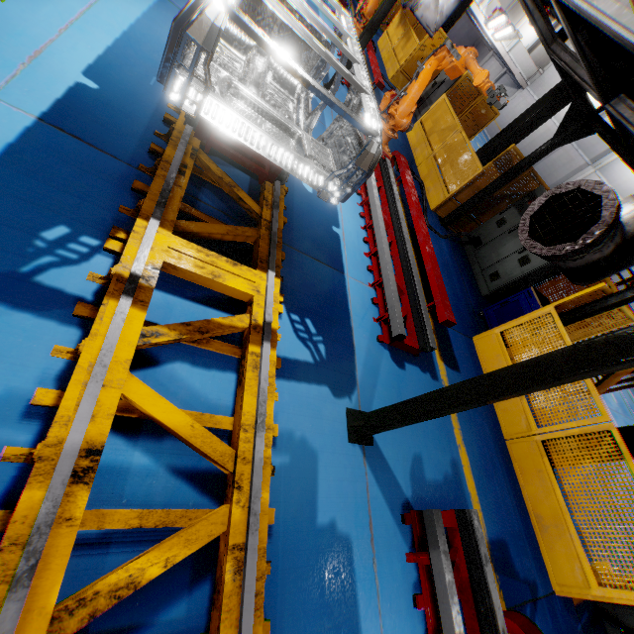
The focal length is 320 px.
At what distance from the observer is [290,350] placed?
11.2 ft

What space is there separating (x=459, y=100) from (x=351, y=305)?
377 inches

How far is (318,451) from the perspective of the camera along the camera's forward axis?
308cm

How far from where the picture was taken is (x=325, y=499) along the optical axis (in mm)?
2896

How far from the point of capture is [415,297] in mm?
5227

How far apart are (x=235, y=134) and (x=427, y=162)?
8.46 meters

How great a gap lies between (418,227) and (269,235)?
3.31 metres

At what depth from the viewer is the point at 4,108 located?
8.76ft

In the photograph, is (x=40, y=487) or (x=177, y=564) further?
(x=177, y=564)

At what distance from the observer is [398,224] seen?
616 cm

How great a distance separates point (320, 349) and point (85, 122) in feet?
10.8

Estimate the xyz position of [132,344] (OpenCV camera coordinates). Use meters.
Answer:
(-1.32, 0.19, 2.26)

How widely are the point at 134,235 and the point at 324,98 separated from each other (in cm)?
188

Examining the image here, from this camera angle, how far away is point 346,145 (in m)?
3.52

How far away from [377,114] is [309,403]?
2.81 m

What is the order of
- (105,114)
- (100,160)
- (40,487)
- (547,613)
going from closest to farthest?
(40,487)
(100,160)
(105,114)
(547,613)

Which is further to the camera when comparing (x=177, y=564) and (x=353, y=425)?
(x=353, y=425)

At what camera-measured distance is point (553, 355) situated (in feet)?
7.14

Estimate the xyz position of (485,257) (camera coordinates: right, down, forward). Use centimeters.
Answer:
(446, -158, 838)

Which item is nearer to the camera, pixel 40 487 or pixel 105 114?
pixel 40 487

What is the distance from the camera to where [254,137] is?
2.79 metres

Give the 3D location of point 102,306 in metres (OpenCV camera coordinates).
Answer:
(-1.52, -0.07, 2.25)

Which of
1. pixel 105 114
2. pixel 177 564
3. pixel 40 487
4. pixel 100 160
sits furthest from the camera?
pixel 105 114
